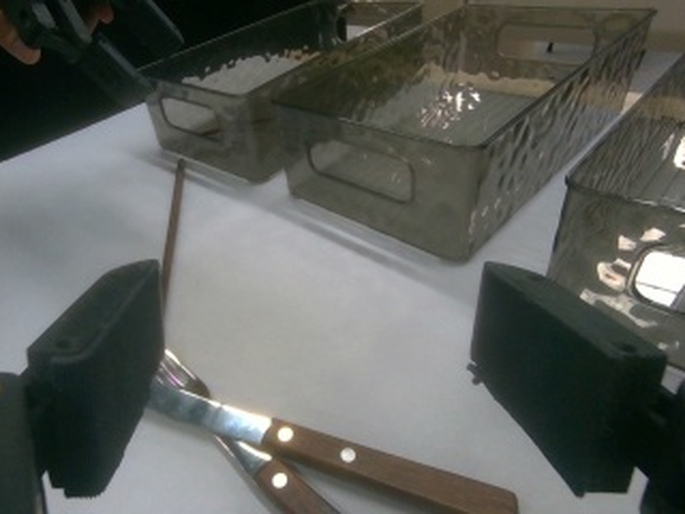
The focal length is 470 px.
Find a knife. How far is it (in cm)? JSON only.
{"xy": [429, 487], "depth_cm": 17.4}
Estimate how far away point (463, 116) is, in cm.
42.2
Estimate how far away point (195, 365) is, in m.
0.248
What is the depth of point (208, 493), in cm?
19.4
